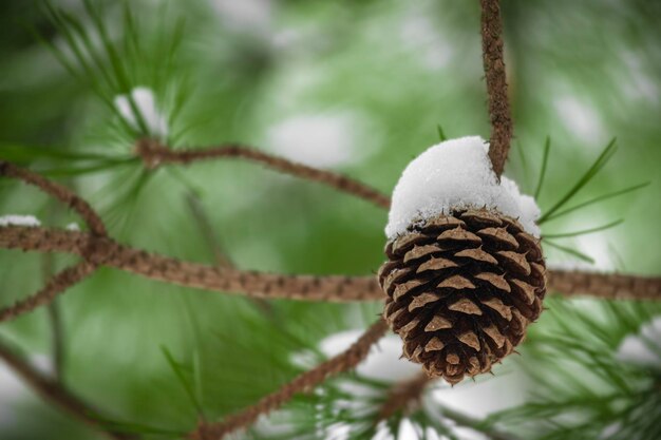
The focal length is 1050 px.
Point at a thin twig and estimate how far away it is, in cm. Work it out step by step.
Pixel: (269, 160)
Edge pixels: (138, 144), (388, 196)
Size in the image = √((388 - 138)² + (196 - 144)²) = 255 px
Actual size ≈ 8.8 cm
Distance from the camera = focal length · actual size / size in the image = 1050 · 8.8 / 255 = 36.2 cm
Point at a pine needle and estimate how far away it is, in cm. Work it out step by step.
Pixel: (599, 199)
Edge pixels: (546, 218), (649, 182)
Size in the image = √((649 - 546)² + (218 - 182)²) = 109 px
Actual size ≈ 3.4 cm
Distance from the camera = focal length · actual size / size in the image = 1050 · 3.4 / 109 = 32.8 cm
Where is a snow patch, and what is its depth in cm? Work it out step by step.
Pixel: (456, 187)
Edge pixels: (395, 187), (533, 199)
Size in the image = √((533 - 395)² + (199 - 187)²) = 139 px
Actual size ≈ 3.9 cm
Distance from the camera = focal length · actual size / size in the image = 1050 · 3.9 / 139 = 29.5 cm
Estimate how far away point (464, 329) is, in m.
0.279
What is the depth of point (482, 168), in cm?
28.9
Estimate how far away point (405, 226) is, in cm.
29.1
